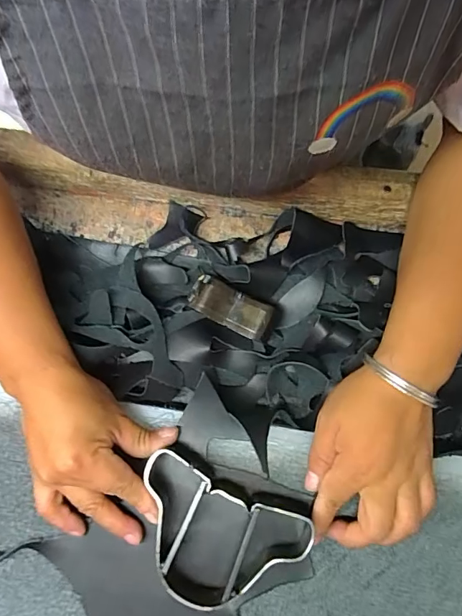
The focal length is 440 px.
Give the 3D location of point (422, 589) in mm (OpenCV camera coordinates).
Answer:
(149, 218, 339)

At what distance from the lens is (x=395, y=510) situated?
319 mm

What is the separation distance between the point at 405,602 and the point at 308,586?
0.074 m

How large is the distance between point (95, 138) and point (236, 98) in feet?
0.279

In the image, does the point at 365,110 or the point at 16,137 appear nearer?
the point at 365,110

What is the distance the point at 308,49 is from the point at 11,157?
12.64 inches

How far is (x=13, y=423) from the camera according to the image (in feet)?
1.231

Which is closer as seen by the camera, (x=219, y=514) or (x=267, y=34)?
(x=267, y=34)

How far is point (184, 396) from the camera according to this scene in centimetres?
41.0

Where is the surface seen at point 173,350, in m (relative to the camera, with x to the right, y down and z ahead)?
(-0.050, 0.038, 0.385)

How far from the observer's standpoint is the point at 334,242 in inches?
15.74

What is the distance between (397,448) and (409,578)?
11.2cm

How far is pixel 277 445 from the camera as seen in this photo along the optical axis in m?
0.363

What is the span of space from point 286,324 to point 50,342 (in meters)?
0.201

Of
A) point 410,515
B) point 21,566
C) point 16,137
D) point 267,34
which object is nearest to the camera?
point 267,34

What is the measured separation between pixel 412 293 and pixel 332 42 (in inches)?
7.33

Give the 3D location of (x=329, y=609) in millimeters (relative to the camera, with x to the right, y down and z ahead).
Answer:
(77, 235, 339)

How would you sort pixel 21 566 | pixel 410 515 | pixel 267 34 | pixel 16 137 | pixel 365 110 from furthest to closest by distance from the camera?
pixel 16 137 → pixel 21 566 → pixel 410 515 → pixel 365 110 → pixel 267 34

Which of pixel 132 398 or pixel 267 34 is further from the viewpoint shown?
pixel 132 398

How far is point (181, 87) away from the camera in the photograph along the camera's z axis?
213 mm

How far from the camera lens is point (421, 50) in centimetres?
21.3

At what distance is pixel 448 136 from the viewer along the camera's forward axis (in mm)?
336

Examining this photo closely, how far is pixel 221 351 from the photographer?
39.4cm
